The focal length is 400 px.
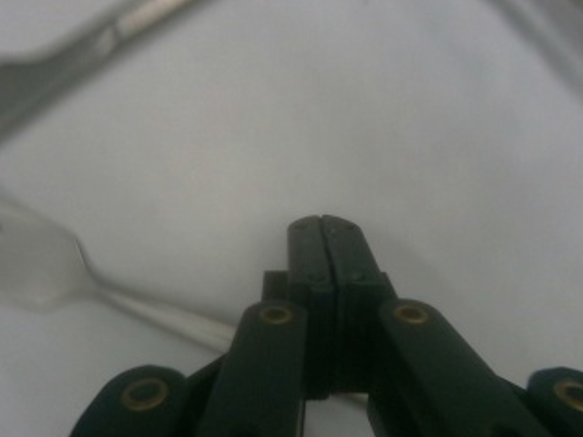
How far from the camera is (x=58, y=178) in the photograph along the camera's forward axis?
11.8 centimetres

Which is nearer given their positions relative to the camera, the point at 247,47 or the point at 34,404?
the point at 34,404

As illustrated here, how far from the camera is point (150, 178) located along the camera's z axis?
0.120 meters

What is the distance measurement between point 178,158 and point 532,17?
12.7 cm

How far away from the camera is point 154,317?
0.113m

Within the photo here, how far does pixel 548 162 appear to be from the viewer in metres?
0.128

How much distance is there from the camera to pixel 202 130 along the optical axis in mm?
124

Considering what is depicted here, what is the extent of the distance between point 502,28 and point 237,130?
9.6 centimetres

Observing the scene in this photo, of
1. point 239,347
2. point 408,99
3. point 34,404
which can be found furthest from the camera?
point 408,99

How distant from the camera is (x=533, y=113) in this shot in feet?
0.429

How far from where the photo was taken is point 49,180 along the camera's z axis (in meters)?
0.117

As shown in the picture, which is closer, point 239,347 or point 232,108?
point 239,347

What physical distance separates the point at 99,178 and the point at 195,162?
1.13 inches

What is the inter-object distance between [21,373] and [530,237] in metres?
0.152

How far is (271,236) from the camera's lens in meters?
0.119

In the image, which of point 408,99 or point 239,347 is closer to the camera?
point 239,347

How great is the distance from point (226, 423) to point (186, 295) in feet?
0.245

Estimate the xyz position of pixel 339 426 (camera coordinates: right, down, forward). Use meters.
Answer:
(0.012, 0.052, 0.100)

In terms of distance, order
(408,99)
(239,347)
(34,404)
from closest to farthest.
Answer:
(239,347) → (34,404) → (408,99)

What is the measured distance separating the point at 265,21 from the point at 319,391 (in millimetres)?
114

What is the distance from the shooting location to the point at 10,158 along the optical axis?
0.118 metres

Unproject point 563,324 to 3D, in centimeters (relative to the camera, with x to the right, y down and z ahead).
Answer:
(8.0, 3.1, 11.8)

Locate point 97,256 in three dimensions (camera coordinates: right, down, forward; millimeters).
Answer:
(-56, 11, 115)
